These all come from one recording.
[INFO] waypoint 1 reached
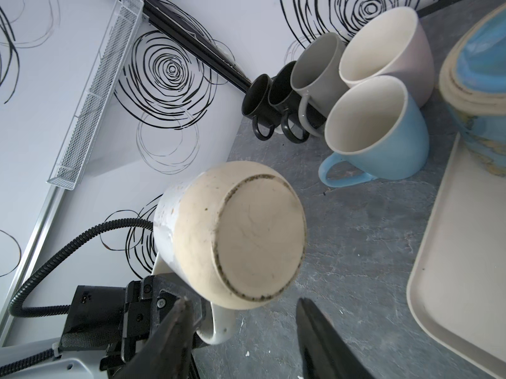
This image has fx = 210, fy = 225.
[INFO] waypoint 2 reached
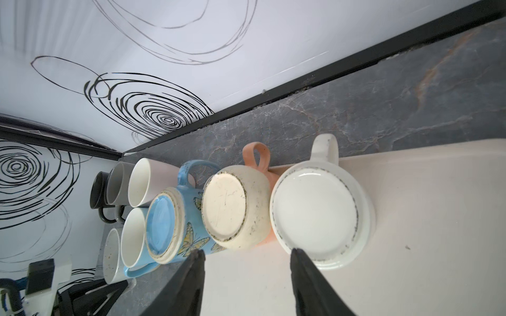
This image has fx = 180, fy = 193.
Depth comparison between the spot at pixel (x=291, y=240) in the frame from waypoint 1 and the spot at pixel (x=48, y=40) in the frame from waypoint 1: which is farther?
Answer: the spot at pixel (x=48, y=40) in the frame from waypoint 1
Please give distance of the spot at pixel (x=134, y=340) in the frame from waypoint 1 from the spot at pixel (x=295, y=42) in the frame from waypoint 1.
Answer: approximately 24.0 in
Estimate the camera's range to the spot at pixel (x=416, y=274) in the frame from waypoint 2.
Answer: approximately 6.1 in
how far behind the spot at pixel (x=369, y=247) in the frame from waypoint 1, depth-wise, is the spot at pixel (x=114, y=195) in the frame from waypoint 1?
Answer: approximately 12.7 in
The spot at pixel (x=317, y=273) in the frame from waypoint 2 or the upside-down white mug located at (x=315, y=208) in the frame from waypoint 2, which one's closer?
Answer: the spot at pixel (x=317, y=273) in the frame from waypoint 2
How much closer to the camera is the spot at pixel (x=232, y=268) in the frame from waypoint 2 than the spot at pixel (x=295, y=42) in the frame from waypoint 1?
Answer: 9.8 in
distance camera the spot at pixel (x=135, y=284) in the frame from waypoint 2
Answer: approximately 17.1 in
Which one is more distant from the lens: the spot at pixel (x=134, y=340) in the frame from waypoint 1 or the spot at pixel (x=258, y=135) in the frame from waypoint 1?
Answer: the spot at pixel (x=258, y=135) in the frame from waypoint 1
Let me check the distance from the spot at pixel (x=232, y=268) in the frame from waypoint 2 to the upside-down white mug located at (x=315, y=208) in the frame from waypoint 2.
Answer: approximately 7.6 in
